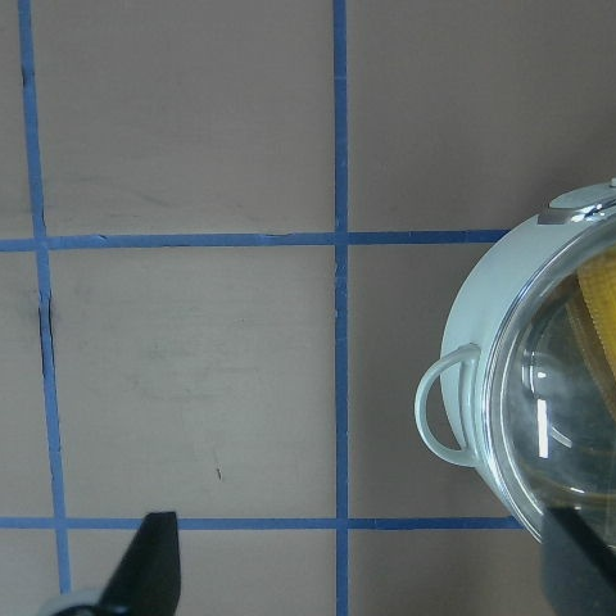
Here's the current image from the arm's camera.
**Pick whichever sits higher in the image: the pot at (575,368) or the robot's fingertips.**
the pot at (575,368)

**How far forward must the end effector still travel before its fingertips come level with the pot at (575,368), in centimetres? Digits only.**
27.2

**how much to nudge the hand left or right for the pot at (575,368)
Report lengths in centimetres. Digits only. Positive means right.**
18.2

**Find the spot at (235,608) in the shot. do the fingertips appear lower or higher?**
higher

